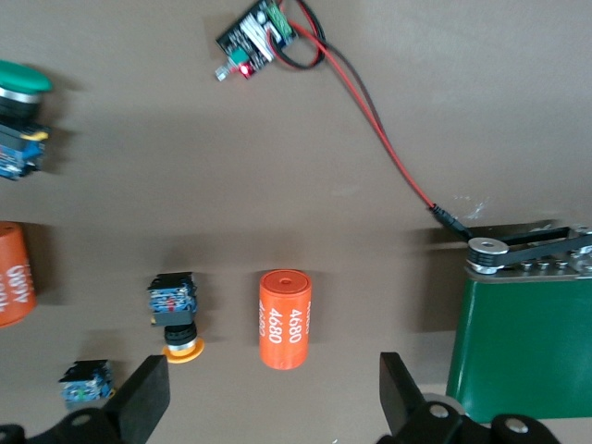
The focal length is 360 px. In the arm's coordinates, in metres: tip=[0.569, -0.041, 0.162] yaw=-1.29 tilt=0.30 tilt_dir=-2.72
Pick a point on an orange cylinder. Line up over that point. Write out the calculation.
Orange cylinder: at (284, 289)
Spot straight below the gripper: (278, 225)
Error right in the picture ≈ 0.003 m
Error up in the picture ≈ -0.046 m
Picture right, in the arm's axes = (cos(yaw), sin(yaw)) = (cos(-1.29), sin(-1.29)) = (0.277, -0.961)
Picture up, in the arm's axes = (-sin(yaw), cos(yaw)) = (0.961, 0.277)
Move = error right · picture right + error up · picture up = 0.003 · (0.277, -0.961) + (-0.046) · (0.961, 0.277) = (-0.043, -0.016) m
New position = tip + move = (0.569, -0.041) + (-0.043, -0.016) = (0.526, -0.057) m
Distance to move = √((-0.043)² + (-0.016)²) = 0.046 m
Lined up before the move (within 0.02 m)? 0.046 ≥ 0.02, so no
